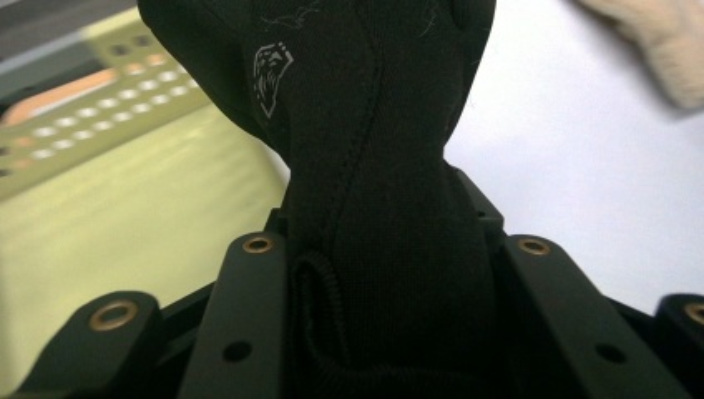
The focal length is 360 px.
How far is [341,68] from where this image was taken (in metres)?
0.08

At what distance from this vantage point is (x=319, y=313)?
70mm

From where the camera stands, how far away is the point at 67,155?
0.26 m

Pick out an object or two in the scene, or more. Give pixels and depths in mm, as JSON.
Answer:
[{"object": "glove", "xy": [374, 167], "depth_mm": 77}, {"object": "basket", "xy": [125, 216], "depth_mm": 252}]

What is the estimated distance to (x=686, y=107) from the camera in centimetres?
27.2

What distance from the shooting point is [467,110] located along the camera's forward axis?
280 mm

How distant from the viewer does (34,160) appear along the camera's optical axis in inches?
9.89

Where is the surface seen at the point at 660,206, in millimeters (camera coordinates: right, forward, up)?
(210, 244, -5)

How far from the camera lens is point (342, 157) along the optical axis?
78mm

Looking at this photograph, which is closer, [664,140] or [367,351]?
[367,351]

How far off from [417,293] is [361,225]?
0.02m

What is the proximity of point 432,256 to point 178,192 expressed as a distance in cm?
23.5

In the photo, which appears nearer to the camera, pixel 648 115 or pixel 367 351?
pixel 367 351

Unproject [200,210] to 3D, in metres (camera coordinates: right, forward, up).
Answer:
(-0.107, 0.253, -0.007)

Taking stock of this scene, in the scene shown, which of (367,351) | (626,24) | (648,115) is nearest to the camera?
(367,351)

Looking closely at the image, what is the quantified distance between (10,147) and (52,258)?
79mm

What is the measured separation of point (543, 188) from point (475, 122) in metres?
0.07

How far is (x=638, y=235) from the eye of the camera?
23.7 centimetres
